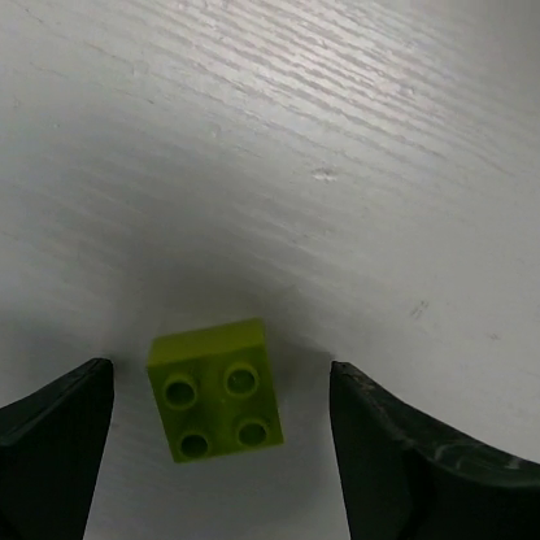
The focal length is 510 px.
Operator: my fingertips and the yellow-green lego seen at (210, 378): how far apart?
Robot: 0.6 inches.
